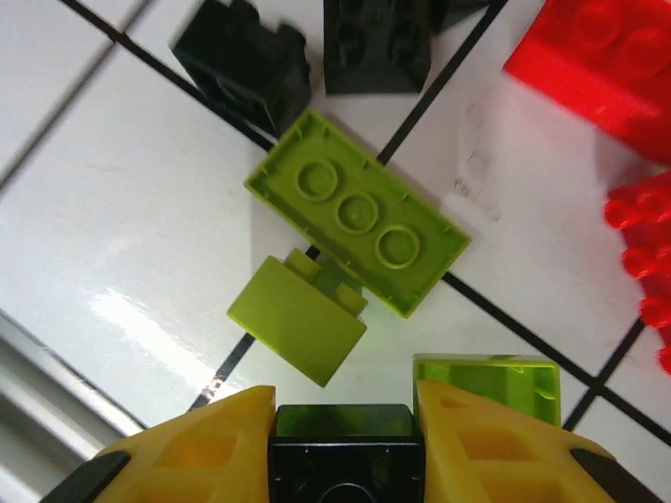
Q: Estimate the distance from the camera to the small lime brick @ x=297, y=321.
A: It's roughly 0.104 m from the lens.
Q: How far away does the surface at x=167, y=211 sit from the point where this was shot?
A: Approximately 0.138 m.
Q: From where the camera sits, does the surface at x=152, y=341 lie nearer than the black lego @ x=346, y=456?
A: Nope
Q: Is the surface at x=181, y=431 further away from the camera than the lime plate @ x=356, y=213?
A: Nope
